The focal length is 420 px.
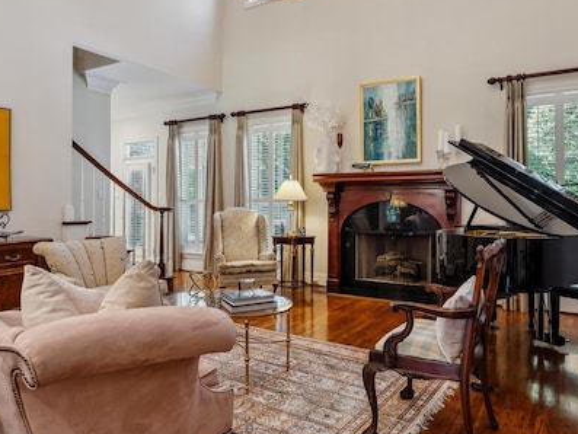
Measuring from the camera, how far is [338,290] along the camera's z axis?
5591mm

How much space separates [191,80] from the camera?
6360 millimetres

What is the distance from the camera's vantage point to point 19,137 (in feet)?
14.4

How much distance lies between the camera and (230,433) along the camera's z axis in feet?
5.61

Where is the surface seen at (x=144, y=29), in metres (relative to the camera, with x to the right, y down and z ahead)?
(-1.85, -2.45, 5.55)

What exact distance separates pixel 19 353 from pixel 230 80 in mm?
6303

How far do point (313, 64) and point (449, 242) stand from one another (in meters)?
3.99

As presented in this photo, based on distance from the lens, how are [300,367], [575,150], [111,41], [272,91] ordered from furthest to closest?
[272,91] > [111,41] > [575,150] > [300,367]

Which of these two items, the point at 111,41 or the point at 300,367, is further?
the point at 111,41

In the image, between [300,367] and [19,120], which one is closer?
[300,367]

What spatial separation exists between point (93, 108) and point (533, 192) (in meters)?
5.72

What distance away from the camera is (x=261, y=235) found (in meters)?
5.45

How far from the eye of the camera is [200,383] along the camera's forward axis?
1.58 m

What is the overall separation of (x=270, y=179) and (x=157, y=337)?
5391 mm

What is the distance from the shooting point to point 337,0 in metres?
5.78

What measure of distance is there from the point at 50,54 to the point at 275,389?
4.14 meters

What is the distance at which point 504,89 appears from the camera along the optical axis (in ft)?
14.8

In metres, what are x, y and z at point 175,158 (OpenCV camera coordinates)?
(-1.95, -1.05, 7.50)

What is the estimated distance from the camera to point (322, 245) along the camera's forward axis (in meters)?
6.02

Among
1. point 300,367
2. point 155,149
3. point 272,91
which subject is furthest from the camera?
point 155,149

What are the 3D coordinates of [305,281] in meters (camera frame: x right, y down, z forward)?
(0.26, 0.92, 6.04)

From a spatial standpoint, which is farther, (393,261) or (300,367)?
(393,261)

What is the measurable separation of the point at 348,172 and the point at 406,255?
1.34 m
